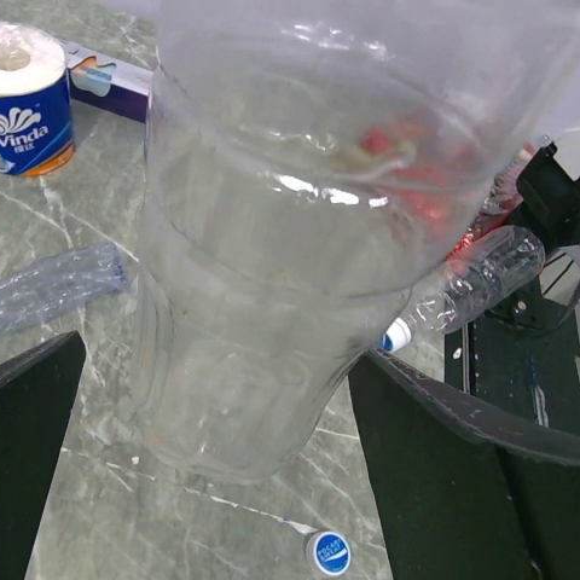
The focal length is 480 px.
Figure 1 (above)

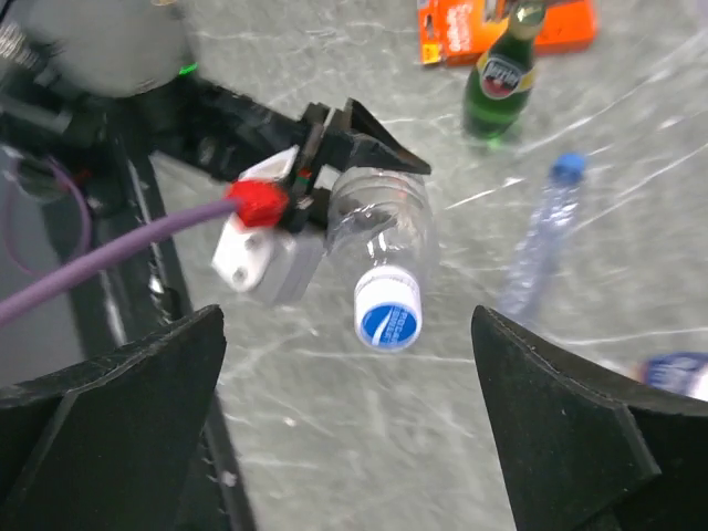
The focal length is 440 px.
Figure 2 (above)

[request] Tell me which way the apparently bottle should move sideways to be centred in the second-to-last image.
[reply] right
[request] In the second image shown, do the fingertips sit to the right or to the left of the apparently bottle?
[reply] left
